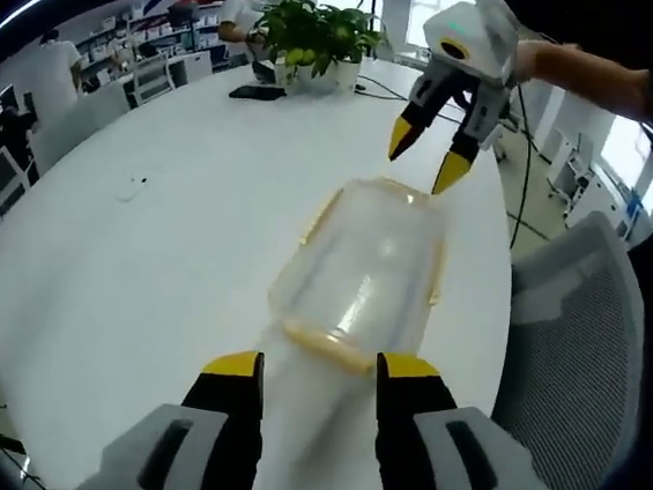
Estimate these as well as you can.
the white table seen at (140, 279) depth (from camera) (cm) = 21.9
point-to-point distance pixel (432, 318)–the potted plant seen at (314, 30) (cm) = 70.3
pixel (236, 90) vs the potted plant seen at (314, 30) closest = potted plant seen at (314, 30)
